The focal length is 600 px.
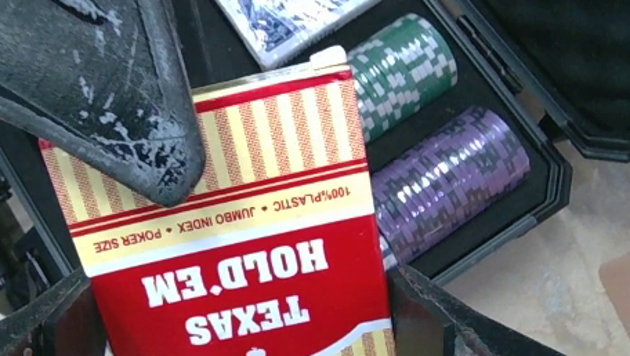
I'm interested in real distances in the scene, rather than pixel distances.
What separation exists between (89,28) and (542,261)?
0.875 ft

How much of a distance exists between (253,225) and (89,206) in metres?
0.035

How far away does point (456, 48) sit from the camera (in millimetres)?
276

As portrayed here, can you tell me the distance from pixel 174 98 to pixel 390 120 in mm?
169

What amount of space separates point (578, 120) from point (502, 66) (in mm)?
39

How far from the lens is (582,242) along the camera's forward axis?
310mm

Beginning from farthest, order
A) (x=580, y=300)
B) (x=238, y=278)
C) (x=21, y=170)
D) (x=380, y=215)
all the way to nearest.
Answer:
(x=580, y=300) > (x=21, y=170) > (x=380, y=215) > (x=238, y=278)

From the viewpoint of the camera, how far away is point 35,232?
0.261 metres

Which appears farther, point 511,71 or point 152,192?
point 511,71

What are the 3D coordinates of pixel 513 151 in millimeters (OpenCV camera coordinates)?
(79, -10, 251)

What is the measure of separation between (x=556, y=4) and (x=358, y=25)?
0.085 metres

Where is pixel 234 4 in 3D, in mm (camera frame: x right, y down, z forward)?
(-37, -78, 275)

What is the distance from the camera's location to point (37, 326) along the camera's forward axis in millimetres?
94

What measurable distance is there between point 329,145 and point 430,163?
134mm

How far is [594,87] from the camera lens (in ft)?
0.900

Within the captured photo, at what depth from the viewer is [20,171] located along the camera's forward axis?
0.868 ft

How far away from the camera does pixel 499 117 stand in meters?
0.254

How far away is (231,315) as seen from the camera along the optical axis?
129 millimetres

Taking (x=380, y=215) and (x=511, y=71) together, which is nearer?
(x=380, y=215)

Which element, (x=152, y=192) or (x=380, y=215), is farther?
(x=380, y=215)

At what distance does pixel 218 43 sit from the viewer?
0.912ft

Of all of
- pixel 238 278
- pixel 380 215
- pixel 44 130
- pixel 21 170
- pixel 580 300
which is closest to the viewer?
pixel 44 130

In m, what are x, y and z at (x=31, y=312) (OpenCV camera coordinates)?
(-0.049, 0.023, 0.099)
